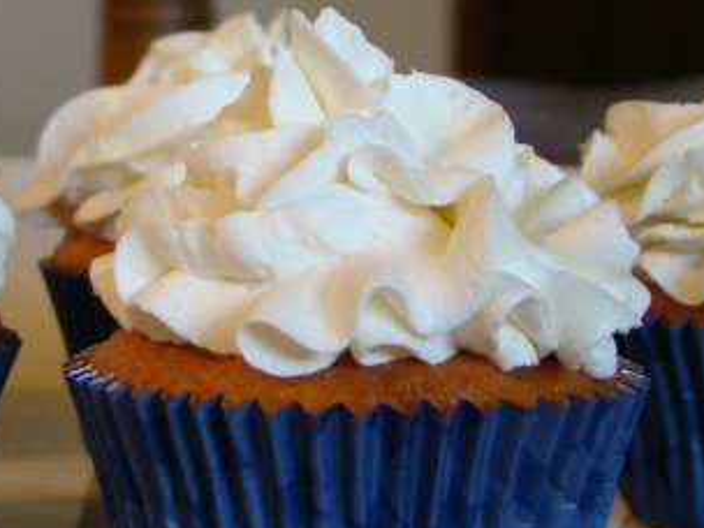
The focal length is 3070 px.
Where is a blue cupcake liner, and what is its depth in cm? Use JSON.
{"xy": [357, 524], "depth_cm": 35.6}
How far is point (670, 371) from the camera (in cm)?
42.4
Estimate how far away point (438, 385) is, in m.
0.359
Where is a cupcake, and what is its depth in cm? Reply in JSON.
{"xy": [362, 376], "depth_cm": 35.9}
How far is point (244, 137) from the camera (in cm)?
38.2
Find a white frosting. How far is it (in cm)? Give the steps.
Location: (371, 228)
Opposite edges: (126, 204), (635, 255)
Apparent size = sqrt((635 - 126)^2 + (255 - 204)^2) = 512 px
Real size: about 6.2 cm
Distance = focal length * real size / apparent size = 3070 * 6.2 / 512 = 37.2 cm
